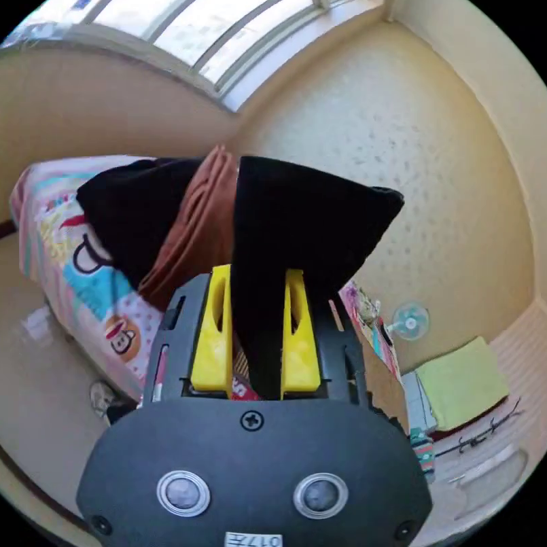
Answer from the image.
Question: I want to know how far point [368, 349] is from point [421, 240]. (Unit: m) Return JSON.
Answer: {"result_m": 1.10}

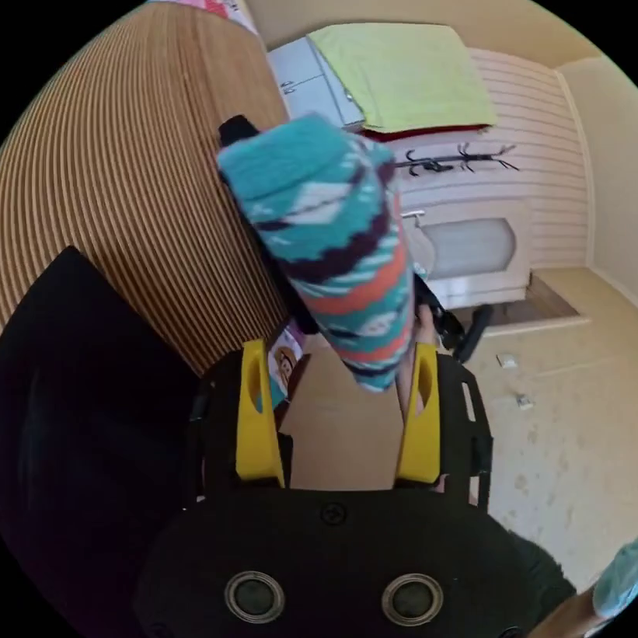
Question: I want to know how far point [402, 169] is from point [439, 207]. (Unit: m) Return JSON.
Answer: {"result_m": 0.37}

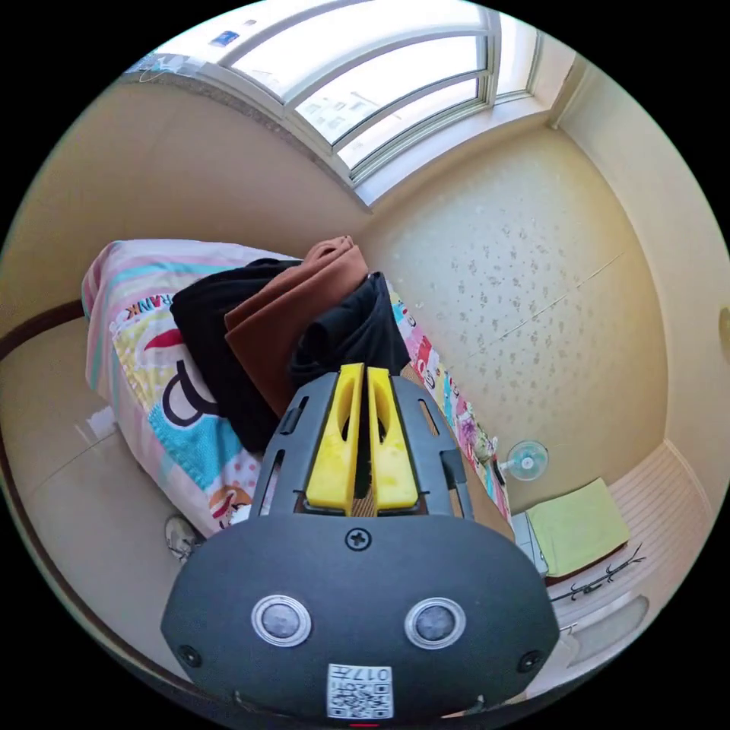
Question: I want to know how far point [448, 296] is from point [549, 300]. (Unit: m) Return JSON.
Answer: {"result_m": 0.81}

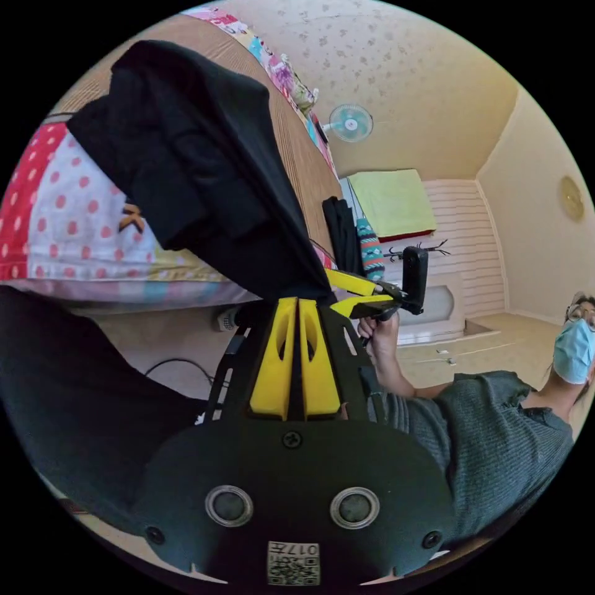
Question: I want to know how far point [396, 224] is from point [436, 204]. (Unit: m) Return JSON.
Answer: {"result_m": 0.79}

